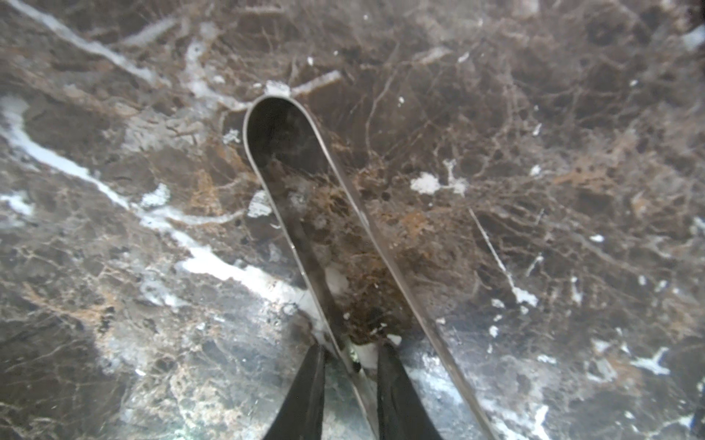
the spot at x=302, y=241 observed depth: 9.4 centimeters
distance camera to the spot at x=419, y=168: 9.2 centimeters
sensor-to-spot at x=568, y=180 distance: 9.1 centimeters
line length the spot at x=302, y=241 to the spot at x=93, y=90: 9.3 centimeters
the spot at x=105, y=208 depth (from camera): 9.4 centimeters
